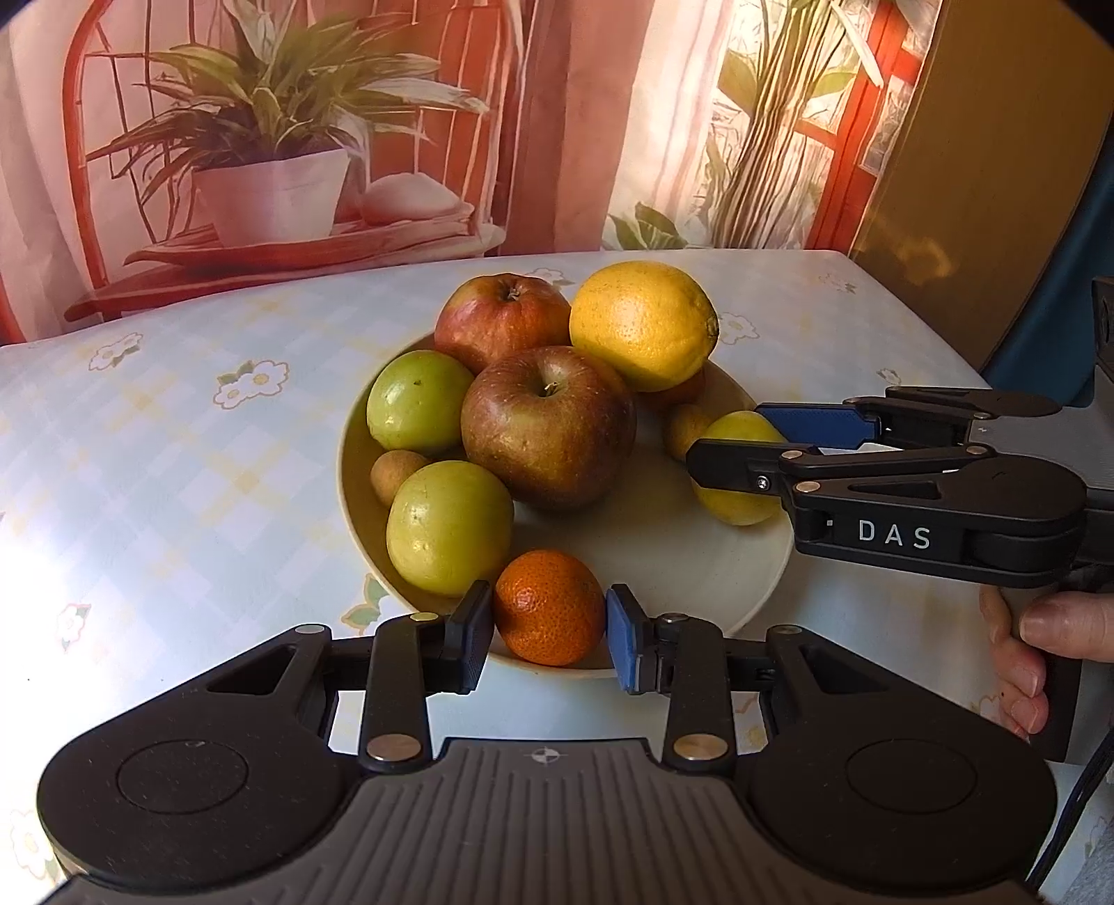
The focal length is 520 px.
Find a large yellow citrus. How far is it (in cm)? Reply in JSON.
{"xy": [647, 319], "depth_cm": 19.1}
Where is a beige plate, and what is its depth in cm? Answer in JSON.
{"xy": [647, 535], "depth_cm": 21.7}
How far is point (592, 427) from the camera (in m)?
0.181
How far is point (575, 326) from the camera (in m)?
0.210
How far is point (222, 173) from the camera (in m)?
0.324
